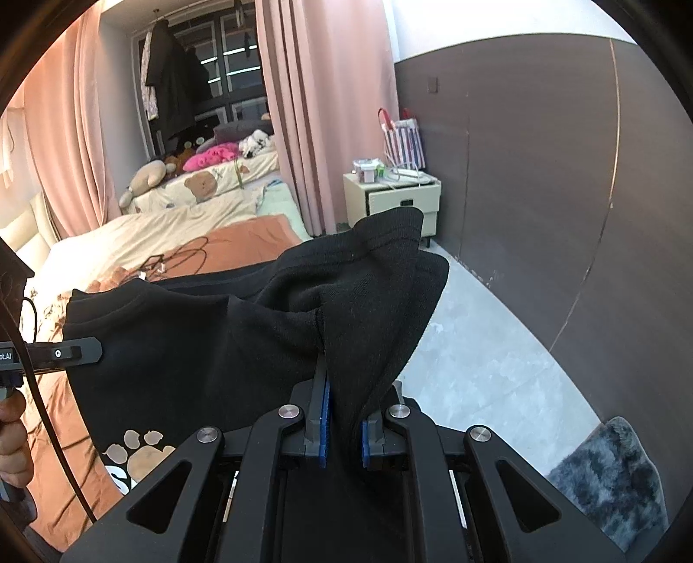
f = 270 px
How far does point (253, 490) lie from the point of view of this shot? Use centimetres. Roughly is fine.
5cm

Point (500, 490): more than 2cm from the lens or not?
Yes

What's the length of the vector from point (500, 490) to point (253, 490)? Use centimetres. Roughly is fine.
6cm

